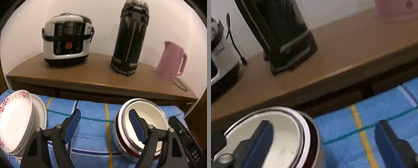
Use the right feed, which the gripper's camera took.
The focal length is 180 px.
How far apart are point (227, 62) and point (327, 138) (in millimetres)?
322

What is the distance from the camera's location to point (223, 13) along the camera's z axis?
1.882 feet

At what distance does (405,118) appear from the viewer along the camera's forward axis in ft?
0.618

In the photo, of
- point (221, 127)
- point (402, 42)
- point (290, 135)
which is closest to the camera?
point (290, 135)

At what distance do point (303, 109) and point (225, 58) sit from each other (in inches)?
10.05

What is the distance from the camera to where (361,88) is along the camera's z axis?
0.276 metres

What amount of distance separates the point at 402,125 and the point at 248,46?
61.1cm

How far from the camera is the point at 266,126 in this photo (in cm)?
11.3

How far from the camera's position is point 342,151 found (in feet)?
0.626

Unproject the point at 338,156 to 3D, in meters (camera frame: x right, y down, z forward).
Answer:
(0.027, 0.082, 0.188)

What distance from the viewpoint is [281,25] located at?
0.315 m

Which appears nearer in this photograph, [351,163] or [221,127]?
[351,163]

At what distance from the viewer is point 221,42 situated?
1.269 ft

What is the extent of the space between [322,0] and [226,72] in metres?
0.398

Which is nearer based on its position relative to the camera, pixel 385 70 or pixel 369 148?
pixel 369 148

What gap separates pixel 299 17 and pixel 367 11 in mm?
311

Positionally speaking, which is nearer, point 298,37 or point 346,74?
point 346,74

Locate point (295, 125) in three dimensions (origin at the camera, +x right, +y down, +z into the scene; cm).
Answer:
(-1.8, 4.0, 16.5)

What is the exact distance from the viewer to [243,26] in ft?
1.980

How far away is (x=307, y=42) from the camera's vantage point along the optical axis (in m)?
0.356

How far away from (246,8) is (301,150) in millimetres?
255

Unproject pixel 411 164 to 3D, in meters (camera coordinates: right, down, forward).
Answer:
(0.045, 0.038, 0.067)

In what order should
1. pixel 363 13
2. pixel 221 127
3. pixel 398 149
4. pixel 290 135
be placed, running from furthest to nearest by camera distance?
1. pixel 363 13
2. pixel 221 127
3. pixel 290 135
4. pixel 398 149
